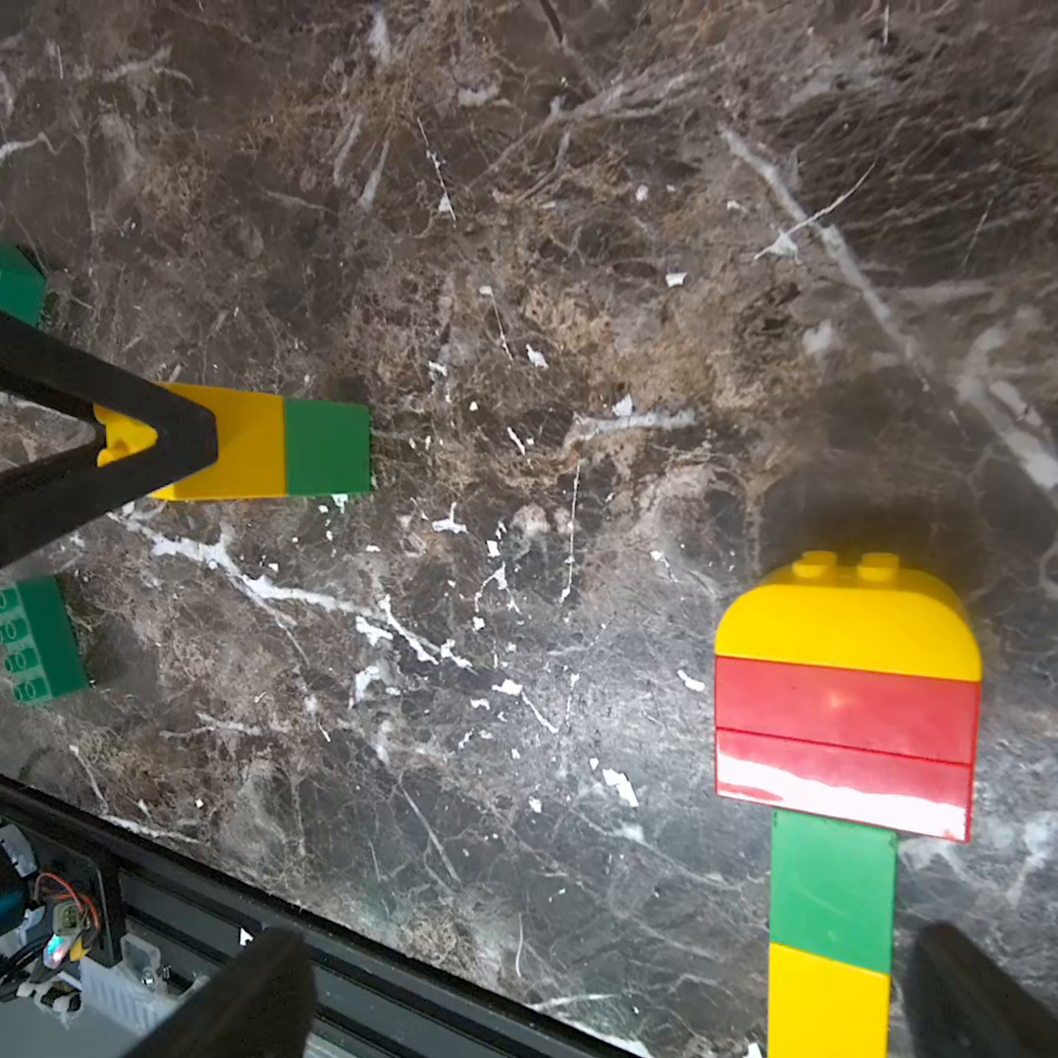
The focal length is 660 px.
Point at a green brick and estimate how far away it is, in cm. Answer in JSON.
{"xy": [831, 861], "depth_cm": 17.5}
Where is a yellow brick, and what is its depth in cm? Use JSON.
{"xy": [824, 995], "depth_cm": 18.3}
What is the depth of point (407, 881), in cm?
29.2
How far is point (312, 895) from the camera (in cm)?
32.3
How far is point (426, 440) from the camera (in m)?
0.248
